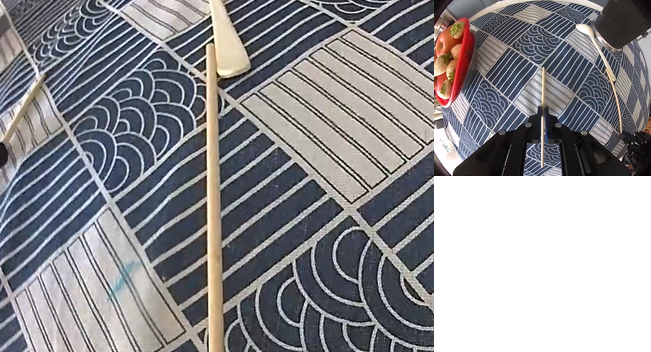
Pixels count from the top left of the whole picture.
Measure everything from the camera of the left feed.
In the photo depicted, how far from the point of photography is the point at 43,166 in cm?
21.8

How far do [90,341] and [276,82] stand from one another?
0.142 m

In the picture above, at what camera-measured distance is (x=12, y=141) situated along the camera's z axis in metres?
0.249

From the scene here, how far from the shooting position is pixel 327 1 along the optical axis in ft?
0.663

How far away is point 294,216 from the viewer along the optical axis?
147 millimetres

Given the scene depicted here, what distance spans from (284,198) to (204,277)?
43mm

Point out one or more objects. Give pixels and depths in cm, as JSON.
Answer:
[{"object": "white spoon", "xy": [218, 12], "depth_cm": 22.4}]

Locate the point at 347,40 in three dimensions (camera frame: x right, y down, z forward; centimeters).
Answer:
(6.2, -6.9, 18.2)

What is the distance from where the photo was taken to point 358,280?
12.6cm

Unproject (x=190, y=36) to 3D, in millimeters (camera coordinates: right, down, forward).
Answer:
(-14, -83, 225)

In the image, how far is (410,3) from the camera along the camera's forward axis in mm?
182

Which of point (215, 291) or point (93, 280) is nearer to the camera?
point (215, 291)

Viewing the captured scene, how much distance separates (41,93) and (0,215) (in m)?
0.093

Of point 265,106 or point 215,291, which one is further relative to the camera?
point 265,106

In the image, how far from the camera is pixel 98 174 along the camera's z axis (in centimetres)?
19.6

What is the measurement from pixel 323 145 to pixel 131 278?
0.310ft

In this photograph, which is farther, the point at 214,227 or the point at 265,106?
the point at 265,106

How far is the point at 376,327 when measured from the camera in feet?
0.381
